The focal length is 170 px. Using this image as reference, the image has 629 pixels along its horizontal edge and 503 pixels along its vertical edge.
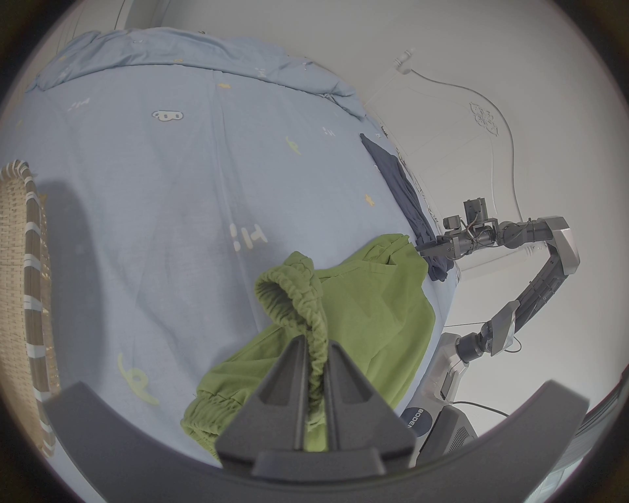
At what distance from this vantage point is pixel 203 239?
0.159 metres

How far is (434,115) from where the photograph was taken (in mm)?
674

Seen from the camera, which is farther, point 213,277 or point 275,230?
point 275,230

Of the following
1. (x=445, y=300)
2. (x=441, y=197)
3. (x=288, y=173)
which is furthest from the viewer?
(x=441, y=197)

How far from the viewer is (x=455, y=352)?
1.202 feet

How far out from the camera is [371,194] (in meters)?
0.429

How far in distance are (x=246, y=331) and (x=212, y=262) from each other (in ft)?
0.259

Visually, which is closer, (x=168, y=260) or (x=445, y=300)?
(x=168, y=260)

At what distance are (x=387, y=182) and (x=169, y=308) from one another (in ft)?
2.118

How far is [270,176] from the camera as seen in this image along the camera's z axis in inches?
9.61

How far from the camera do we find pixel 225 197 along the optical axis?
18.9cm

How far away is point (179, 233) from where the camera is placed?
144mm

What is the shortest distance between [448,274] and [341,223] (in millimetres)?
659

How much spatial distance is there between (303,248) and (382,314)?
14.3 centimetres

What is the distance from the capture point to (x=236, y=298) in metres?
0.160

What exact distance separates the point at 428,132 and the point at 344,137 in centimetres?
67.7

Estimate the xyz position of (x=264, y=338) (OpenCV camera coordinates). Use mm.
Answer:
(-49, 83, 147)

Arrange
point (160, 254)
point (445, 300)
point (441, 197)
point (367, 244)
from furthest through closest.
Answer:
1. point (441, 197)
2. point (445, 300)
3. point (367, 244)
4. point (160, 254)

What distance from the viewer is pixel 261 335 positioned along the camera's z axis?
0.493 ft

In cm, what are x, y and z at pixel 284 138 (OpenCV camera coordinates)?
(-6.3, -22.6, 30.1)

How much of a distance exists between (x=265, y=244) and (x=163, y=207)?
0.409ft

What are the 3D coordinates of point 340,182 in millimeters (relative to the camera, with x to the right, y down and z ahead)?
(53, -149, 355)

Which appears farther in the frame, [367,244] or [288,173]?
[367,244]
